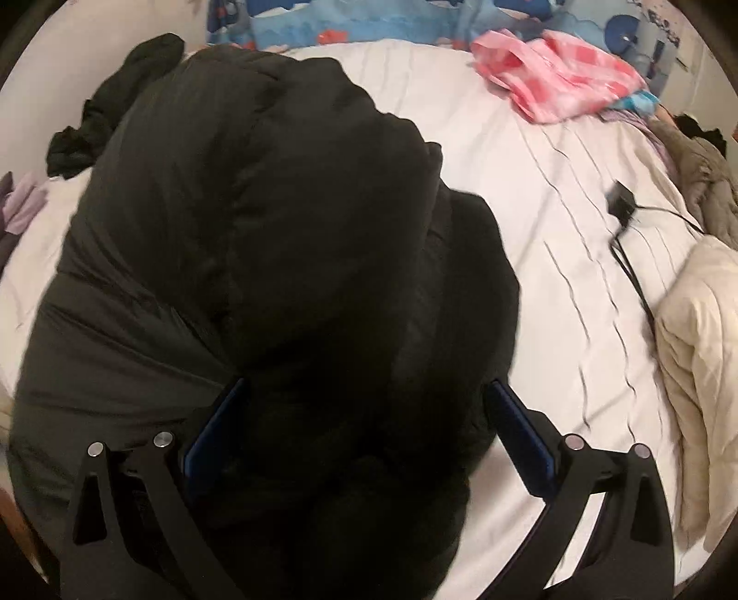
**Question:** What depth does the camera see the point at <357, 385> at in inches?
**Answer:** about 4.4 inches

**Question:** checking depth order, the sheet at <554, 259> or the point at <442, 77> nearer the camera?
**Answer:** the sheet at <554, 259>

